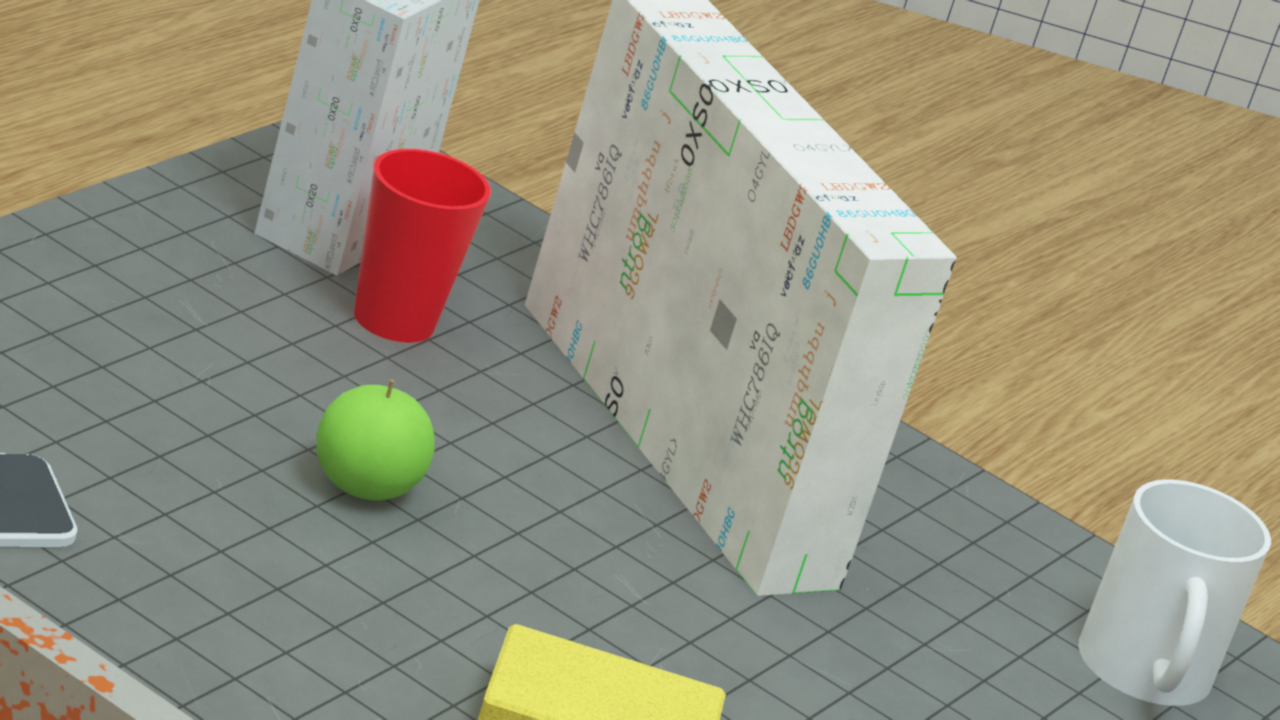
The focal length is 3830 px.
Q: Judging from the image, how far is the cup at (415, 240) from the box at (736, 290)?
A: 0.20 m.
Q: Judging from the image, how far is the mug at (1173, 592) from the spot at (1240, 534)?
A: 0.07 m.
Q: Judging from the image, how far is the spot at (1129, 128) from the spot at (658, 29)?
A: 2.37 m.
